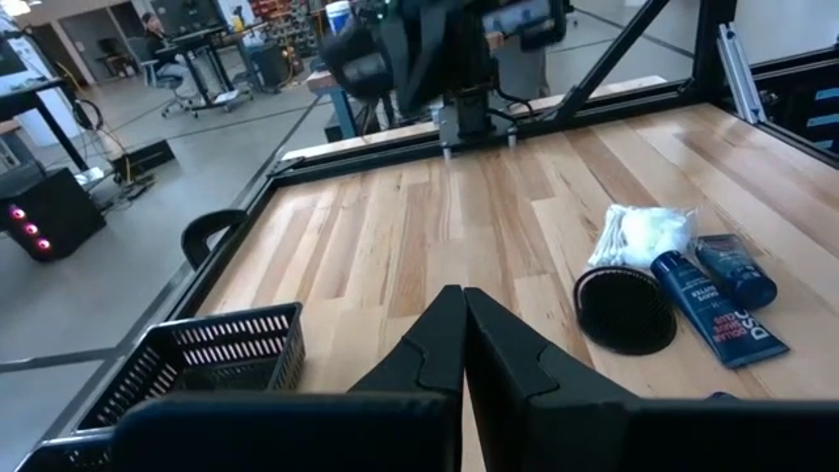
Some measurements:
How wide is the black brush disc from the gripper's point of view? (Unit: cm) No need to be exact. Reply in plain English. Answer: In reality, the black brush disc is 7 centimeters wide.
